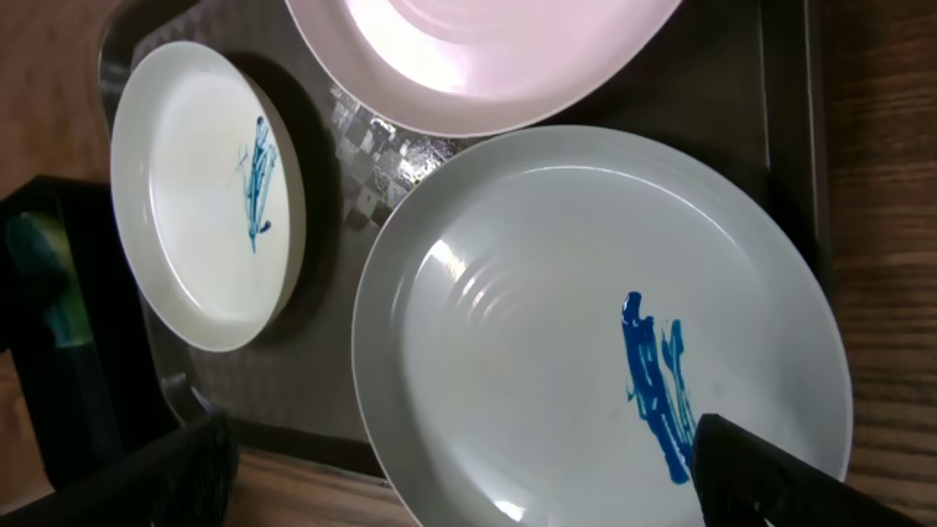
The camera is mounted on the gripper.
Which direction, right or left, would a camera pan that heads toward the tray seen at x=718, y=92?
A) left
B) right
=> B)
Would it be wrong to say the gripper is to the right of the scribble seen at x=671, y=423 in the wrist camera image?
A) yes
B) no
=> A)
